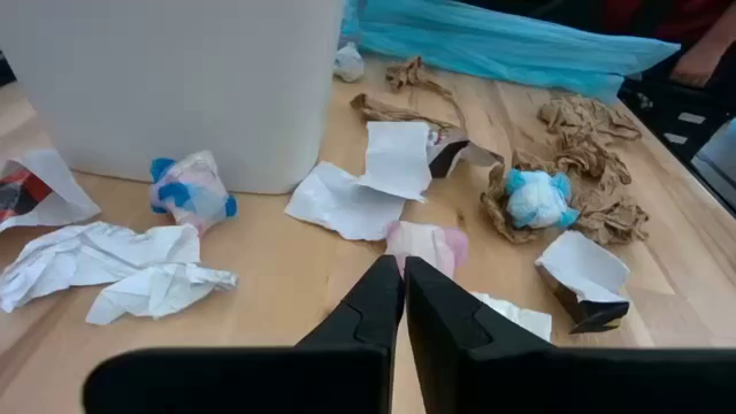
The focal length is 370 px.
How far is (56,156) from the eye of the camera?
229 mm

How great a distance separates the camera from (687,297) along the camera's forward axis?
0.289 metres

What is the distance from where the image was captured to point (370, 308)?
0.071m

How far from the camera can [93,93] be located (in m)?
0.221

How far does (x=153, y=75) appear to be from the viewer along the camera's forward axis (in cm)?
21.3

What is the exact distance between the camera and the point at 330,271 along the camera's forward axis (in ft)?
0.787

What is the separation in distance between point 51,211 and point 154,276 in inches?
3.54

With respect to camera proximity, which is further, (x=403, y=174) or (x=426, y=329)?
(x=403, y=174)

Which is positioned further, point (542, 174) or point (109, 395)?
point (542, 174)

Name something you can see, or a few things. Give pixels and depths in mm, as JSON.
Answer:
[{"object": "small blue wad", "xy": [537, 198], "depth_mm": 284}]

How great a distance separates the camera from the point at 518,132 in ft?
1.456

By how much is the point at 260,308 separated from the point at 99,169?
164mm

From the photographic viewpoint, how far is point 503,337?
0.200 feet

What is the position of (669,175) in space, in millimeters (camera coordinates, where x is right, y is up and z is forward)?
(360, 43, 444)

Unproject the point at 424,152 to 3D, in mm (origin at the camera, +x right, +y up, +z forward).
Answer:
(44, 48, 305)

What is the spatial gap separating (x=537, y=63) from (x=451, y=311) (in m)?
0.613

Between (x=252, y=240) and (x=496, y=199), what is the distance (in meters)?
0.196
